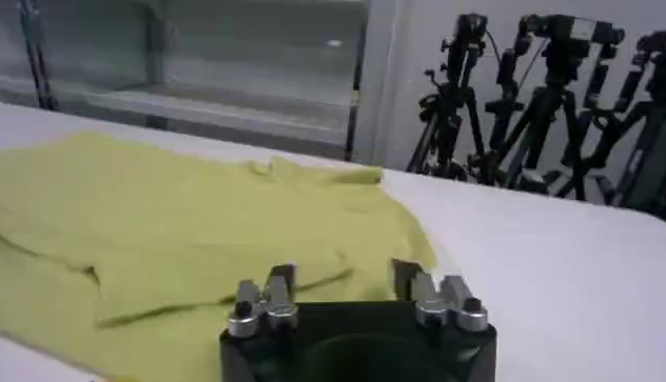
How far away from the viewer does point (232, 168) sit in centimeters? Format: JSON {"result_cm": 45.1}
depth from camera for point (54, 305)
(in centimeters) Format: JSON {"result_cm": 20.7}
I'd like the distance from the camera to point (382, 248). (in centimeters) Format: JSON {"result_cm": 30.6}
Depth reading at point (642, 71) in centimeters? Format: JSON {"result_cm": 101.6}
In this image, which is closer: point (540, 154) or point (414, 47)? Format: JSON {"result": "point (540, 154)"}
What's the camera's distance to point (224, 280) in centimeters? Format: JSON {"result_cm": 24.2}
